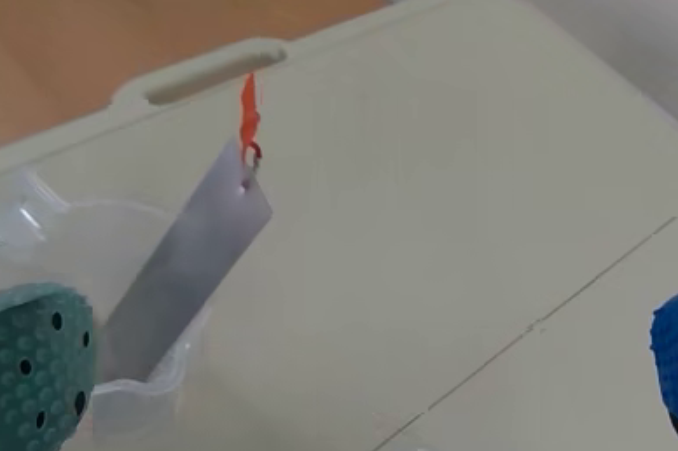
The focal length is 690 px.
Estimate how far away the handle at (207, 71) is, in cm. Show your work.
Actual size ≈ 12.6 cm
Edge pixels: (112, 105), (285, 44)
Apparent size = sqrt((285 - 112)^2 + (105 - 44)^2) = 183 px
Distance from the camera = focal length * actual size / apparent size = 690 * 12.6 / 183 = 47.5 cm
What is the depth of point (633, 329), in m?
0.407
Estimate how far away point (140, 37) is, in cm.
76.2
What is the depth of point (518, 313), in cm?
39.6
